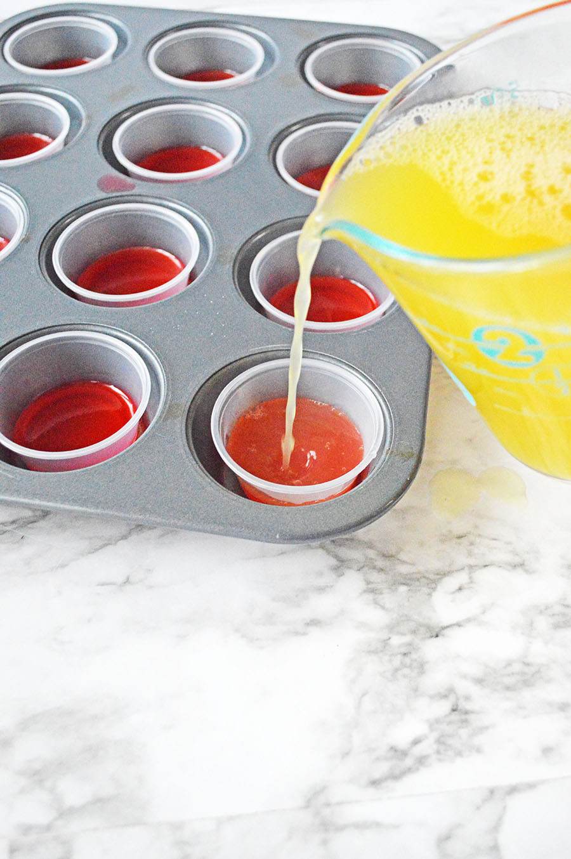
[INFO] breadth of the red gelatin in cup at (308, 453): 50 mm
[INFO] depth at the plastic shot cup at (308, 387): 454 mm
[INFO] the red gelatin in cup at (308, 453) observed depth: 439 mm
